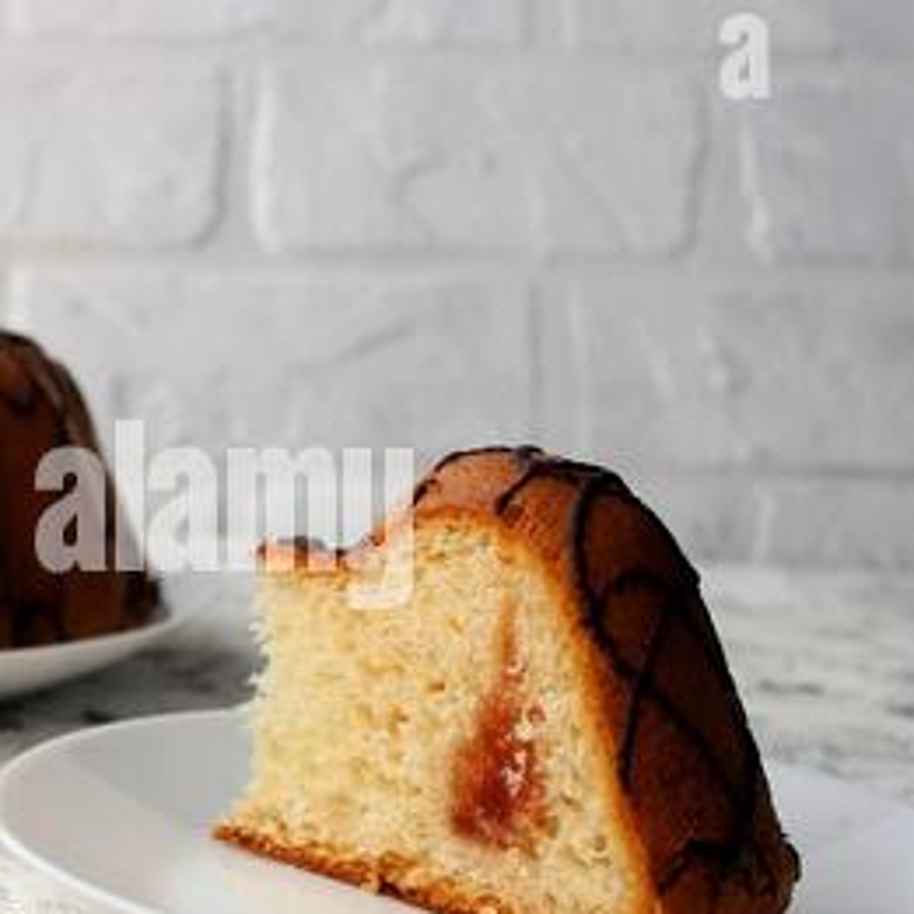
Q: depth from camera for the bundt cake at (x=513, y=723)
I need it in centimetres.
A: 59.3
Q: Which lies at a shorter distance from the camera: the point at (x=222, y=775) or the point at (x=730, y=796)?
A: point at (x=730, y=796)
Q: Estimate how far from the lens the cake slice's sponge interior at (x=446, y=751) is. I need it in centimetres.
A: 60.9
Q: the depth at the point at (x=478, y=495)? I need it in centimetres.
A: 60.3
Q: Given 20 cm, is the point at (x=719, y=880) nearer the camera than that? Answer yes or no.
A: no
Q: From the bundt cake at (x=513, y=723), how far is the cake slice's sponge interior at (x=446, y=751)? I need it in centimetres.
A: 2.1
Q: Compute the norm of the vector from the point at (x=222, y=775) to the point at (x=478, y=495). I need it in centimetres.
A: 10.8
